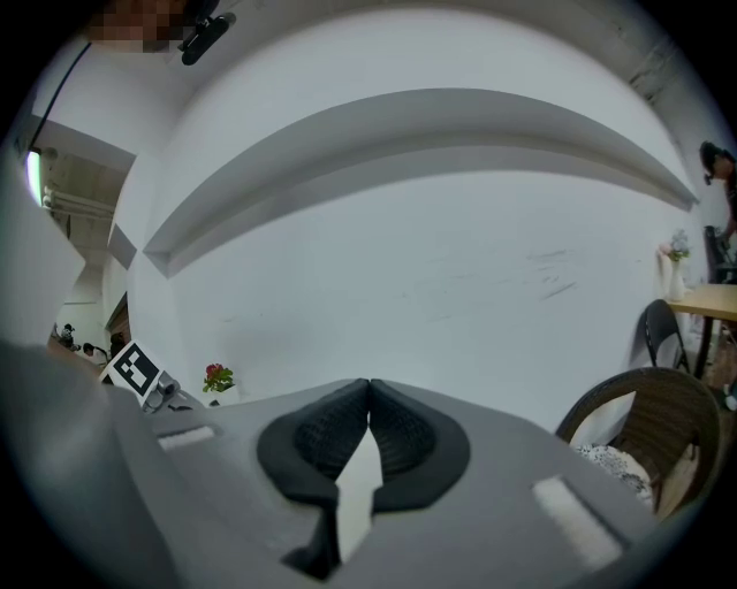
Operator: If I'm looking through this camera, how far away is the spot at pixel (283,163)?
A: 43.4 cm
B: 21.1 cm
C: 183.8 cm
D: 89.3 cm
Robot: A: 43.4 cm
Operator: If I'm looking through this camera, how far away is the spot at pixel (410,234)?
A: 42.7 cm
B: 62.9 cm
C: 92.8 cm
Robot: A: 42.7 cm
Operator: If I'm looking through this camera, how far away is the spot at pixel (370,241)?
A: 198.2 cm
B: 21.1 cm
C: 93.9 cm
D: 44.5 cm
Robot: D: 44.5 cm
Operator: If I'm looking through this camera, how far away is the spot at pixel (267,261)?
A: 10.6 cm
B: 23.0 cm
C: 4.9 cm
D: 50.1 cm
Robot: D: 50.1 cm
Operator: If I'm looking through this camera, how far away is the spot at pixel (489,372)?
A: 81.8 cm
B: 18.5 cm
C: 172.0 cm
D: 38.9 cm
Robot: D: 38.9 cm
